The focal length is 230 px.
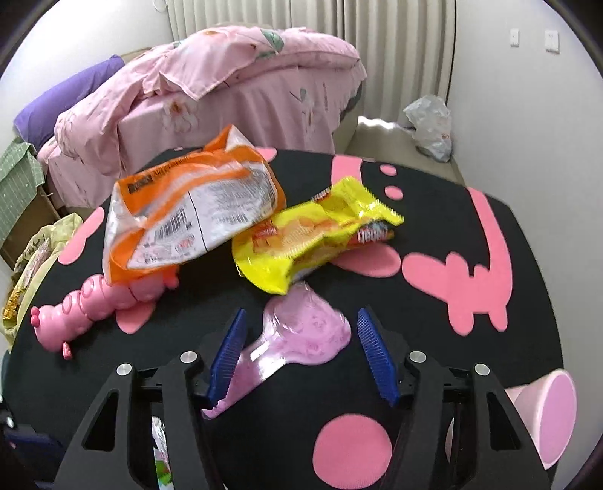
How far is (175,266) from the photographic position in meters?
0.136

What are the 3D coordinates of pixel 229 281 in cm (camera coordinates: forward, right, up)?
(15.0, -4.9, -1.9)

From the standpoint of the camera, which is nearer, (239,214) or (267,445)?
(267,445)

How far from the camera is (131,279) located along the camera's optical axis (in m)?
0.117

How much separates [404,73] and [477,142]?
961 mm

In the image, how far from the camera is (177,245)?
5.40 inches

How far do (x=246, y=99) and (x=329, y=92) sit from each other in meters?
0.364

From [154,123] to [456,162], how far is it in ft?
5.159

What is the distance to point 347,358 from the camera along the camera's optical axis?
0.390 feet

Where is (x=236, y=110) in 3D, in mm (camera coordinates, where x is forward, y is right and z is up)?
(307, -103, 224)

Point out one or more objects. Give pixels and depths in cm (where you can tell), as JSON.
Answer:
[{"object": "pink spoon-shaped wrapper", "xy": [301, 335], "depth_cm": 12.8}, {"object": "pink bed", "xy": [225, 89], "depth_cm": 27.7}, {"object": "yellow snack bag", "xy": [313, 233]}, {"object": "orange-and-white bag", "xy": [187, 210], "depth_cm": 15.5}, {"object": "pink cup", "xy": [543, 410]}]

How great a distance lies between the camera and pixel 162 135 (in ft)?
1.186

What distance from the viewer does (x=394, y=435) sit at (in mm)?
88

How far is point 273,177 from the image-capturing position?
0.163 metres

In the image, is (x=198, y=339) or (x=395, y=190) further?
(x=395, y=190)

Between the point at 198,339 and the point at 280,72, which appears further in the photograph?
the point at 280,72

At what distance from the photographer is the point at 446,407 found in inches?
3.67

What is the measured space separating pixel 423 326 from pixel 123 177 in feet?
2.264
